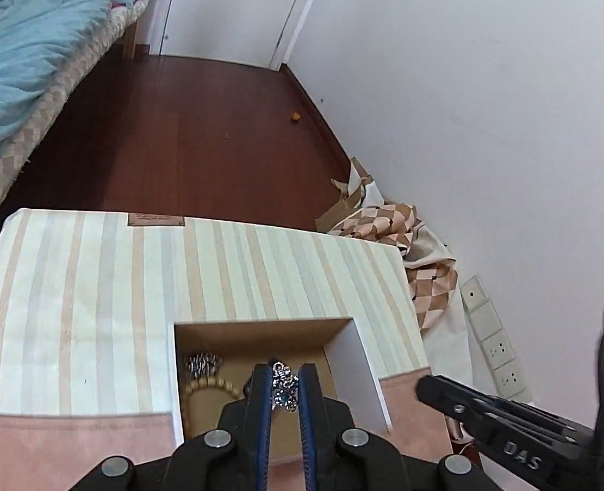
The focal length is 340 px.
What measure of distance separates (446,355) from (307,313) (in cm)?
58.8

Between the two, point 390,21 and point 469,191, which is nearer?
point 469,191

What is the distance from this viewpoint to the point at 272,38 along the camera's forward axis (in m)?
2.038

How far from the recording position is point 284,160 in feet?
4.750

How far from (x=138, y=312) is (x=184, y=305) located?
0.051 meters

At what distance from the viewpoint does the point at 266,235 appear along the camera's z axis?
453mm

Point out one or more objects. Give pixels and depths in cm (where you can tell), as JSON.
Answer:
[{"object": "silver chain", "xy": [284, 389]}, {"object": "open box", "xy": [370, 363], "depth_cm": 29.3}]

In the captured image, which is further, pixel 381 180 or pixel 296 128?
pixel 296 128

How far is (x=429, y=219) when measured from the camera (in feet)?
3.415

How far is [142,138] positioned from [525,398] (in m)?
1.588

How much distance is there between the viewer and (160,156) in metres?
1.180

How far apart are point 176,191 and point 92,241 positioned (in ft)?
2.585

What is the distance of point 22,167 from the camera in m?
0.429

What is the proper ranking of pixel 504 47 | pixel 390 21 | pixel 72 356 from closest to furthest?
1. pixel 72 356
2. pixel 504 47
3. pixel 390 21

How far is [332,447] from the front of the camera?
0.225 ft

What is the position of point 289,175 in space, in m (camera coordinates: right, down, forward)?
(-0.050, -0.294, 1.385)

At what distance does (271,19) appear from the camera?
1.916 metres

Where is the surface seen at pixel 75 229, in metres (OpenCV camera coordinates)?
(-0.277, -0.028, 0.344)
